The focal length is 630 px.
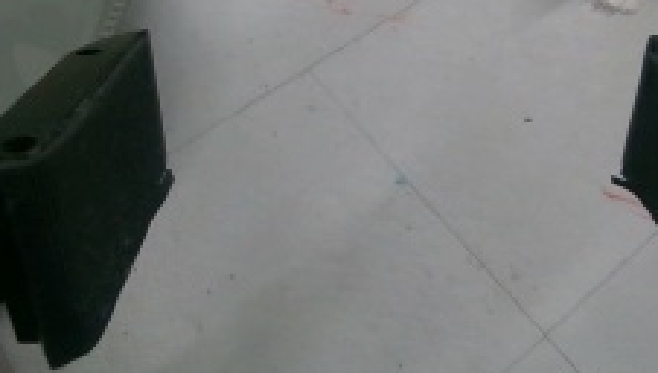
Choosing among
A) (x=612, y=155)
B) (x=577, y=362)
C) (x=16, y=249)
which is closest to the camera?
(x=16, y=249)

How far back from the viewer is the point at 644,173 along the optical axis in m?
0.097

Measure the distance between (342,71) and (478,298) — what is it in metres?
0.073

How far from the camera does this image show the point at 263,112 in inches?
6.82

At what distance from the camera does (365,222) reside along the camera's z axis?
15.9cm

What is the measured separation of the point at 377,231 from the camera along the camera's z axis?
0.158 m

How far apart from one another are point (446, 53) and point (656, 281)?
3.20 inches

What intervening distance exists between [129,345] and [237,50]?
3.32 inches

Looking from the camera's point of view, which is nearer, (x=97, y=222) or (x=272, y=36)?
(x=97, y=222)

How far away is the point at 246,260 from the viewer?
0.511 ft

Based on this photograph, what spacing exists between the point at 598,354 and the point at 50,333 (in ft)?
0.381

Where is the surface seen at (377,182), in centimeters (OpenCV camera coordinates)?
(1.3, -0.1, 16.4)

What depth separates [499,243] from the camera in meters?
0.156

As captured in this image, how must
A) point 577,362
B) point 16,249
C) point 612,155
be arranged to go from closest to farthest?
point 16,249 < point 577,362 < point 612,155

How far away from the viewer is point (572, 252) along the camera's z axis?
0.154 metres

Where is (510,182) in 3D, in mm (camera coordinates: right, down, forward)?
(47, -1, 162)

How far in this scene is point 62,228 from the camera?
76 millimetres

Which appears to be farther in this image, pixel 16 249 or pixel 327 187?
pixel 327 187

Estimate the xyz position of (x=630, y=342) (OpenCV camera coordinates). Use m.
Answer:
(0.069, 0.036, 0.145)

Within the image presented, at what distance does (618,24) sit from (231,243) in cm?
12.9

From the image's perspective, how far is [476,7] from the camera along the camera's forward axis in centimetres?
18.7

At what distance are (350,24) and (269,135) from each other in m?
0.044

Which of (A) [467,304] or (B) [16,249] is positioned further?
(A) [467,304]
